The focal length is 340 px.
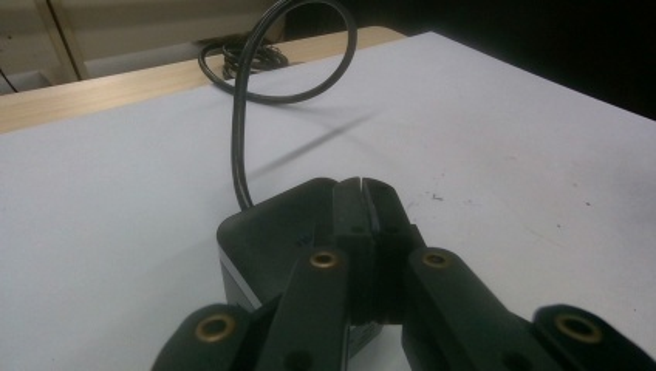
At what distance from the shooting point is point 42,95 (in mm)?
306

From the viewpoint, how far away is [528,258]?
210mm

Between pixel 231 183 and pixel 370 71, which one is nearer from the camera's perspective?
pixel 231 183

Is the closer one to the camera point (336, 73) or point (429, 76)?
point (336, 73)

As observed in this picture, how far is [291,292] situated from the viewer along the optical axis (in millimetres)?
63

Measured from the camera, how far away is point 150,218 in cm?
19.6

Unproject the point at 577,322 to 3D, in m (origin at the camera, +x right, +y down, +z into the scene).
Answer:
(0.043, 0.024, 0.058)

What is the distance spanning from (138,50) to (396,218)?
1.489 metres

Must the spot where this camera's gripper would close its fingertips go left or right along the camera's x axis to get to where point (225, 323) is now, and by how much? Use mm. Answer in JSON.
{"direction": "left", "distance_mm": 28}

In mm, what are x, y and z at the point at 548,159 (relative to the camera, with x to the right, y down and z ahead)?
(196, -23, 297)

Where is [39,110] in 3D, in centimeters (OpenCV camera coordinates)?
(-25.1, -6.6, 29.0)

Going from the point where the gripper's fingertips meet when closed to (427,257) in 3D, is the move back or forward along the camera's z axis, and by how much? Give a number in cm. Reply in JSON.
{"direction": "back", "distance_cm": 4.0}

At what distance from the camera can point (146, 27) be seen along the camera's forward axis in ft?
4.070

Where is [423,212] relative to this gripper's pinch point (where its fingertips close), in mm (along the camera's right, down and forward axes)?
(55, 11, 115)

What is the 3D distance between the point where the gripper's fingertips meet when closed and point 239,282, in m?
0.050

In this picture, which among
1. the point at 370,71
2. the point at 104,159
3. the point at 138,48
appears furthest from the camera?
the point at 138,48

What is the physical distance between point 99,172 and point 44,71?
1.269 meters

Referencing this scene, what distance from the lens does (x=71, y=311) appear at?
0.153 metres

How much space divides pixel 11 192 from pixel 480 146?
0.341 meters

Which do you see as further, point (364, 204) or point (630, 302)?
point (630, 302)

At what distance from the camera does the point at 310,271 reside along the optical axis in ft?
0.228

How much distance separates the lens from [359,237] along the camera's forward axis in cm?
8.3

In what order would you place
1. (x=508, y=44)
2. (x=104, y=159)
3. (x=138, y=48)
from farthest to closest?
(x=138, y=48) → (x=508, y=44) → (x=104, y=159)

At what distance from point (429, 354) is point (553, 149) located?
320mm

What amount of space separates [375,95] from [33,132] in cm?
28.5

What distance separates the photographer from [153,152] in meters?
0.238

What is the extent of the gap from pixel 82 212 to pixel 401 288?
196 mm
